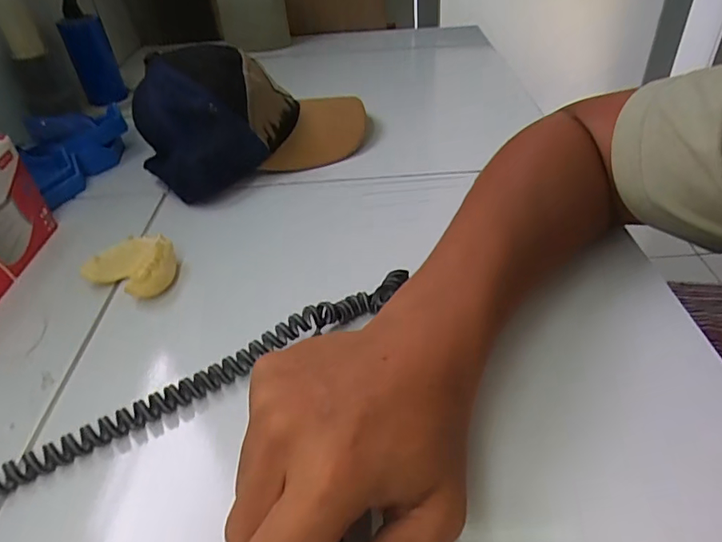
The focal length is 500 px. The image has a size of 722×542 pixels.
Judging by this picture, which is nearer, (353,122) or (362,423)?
(362,423)

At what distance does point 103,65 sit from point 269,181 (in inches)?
13.27

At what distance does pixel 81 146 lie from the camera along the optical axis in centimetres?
51.1

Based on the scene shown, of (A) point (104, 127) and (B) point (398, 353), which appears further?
(A) point (104, 127)

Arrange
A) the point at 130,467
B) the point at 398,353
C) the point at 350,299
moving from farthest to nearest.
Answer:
the point at 350,299, the point at 130,467, the point at 398,353

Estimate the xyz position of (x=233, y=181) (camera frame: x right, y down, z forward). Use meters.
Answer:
(-0.121, -0.086, 0.481)

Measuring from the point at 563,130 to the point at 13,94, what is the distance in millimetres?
588

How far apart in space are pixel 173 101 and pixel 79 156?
5.18 inches

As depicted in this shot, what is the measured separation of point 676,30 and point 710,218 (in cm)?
201.3

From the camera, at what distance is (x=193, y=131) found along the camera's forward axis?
0.454 m

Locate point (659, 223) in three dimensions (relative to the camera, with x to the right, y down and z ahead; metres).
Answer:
(0.201, -0.032, 0.334)

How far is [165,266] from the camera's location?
37.8cm

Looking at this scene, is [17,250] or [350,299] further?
[17,250]

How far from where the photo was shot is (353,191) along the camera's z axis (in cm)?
49.7

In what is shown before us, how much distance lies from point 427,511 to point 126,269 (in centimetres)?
29.7

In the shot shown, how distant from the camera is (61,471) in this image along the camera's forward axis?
10.68 inches

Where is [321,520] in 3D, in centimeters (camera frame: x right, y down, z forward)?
(-1.4, 8.7, 17.6)

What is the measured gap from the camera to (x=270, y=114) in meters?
0.489

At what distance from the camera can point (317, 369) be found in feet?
0.729

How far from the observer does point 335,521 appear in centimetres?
17.8

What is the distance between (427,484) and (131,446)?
18.4 cm

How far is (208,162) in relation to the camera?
0.463 m

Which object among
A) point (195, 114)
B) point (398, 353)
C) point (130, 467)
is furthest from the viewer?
point (195, 114)
